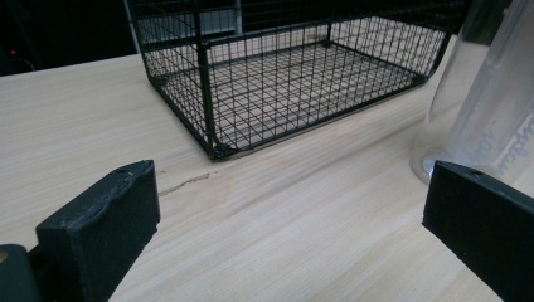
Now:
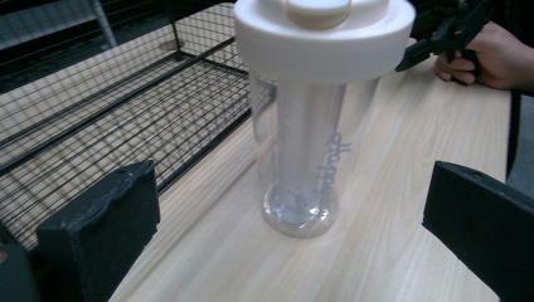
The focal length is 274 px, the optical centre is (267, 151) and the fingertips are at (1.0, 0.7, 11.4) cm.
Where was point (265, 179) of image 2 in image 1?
[420, 142]
